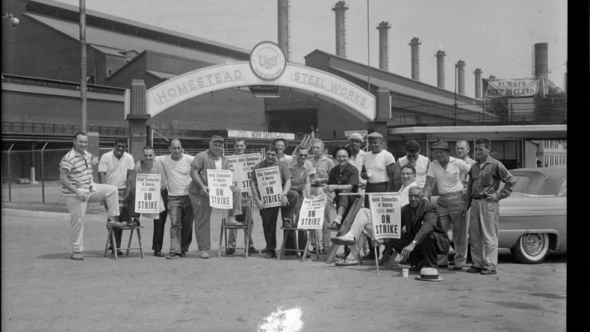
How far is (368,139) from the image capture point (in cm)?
928

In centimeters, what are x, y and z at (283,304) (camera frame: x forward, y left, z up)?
(591, 12, -146)

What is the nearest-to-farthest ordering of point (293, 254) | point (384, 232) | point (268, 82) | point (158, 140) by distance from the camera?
point (384, 232) → point (293, 254) → point (268, 82) → point (158, 140)

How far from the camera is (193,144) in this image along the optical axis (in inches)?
1512

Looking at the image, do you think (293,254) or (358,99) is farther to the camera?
(358,99)

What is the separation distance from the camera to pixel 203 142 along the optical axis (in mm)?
38000

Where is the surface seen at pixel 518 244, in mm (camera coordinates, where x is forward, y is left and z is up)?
(8562, -3420, -1204)

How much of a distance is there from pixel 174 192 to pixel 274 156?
70.0 inches

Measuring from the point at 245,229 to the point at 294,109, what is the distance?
100 ft

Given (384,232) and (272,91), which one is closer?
(384,232)

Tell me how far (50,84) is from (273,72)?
1857cm

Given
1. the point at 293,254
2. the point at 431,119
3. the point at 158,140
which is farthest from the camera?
the point at 431,119

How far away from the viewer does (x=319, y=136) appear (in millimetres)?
37812

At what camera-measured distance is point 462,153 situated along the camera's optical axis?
8203mm

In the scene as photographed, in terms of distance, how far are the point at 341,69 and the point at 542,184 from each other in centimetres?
2783

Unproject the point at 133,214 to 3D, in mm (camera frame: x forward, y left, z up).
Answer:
(9445, 2737, -817)

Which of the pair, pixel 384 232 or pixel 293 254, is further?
pixel 293 254

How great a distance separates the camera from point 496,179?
7.63 meters

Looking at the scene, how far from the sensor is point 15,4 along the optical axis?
27719mm

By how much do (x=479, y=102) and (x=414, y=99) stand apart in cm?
756

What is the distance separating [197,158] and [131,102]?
10038mm

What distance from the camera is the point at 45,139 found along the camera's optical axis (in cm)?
3025

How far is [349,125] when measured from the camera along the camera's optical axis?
122ft
